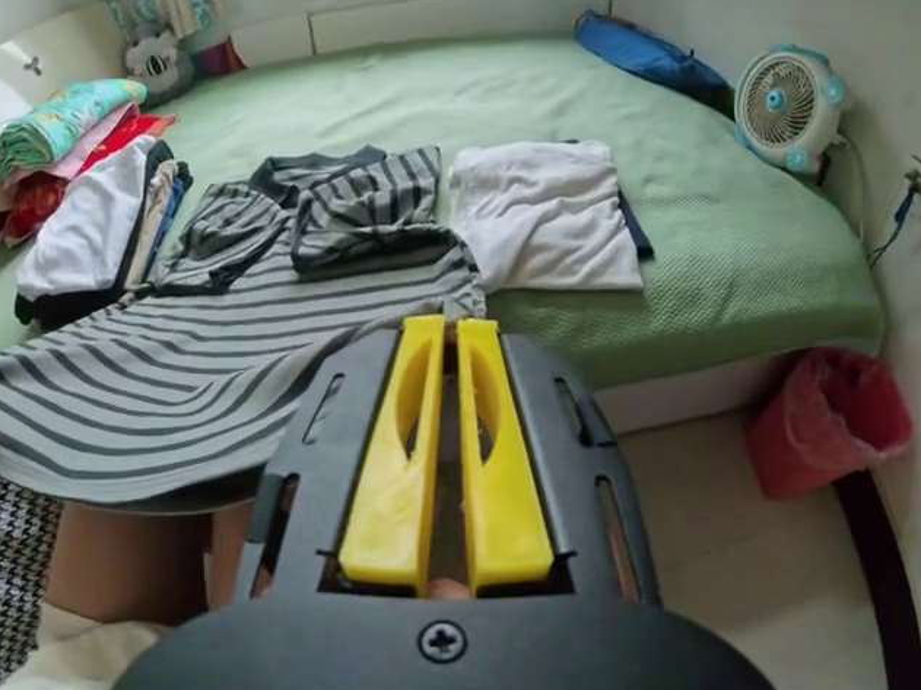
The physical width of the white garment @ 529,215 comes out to 26 centimetres.
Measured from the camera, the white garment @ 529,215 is 55 centimetres away.
